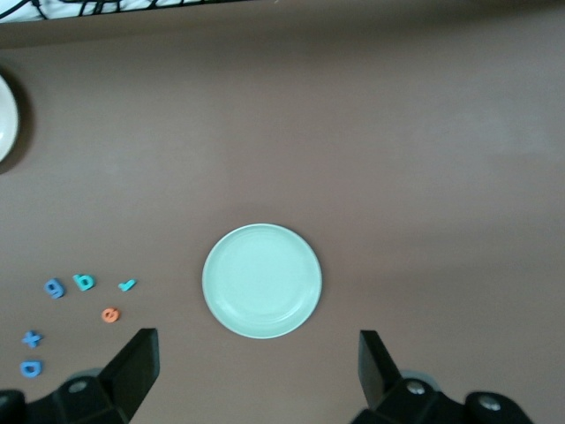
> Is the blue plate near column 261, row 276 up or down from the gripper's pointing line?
down
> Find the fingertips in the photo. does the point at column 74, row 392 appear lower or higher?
lower
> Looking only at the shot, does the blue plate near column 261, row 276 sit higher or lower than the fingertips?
higher
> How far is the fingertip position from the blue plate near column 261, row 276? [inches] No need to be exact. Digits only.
17
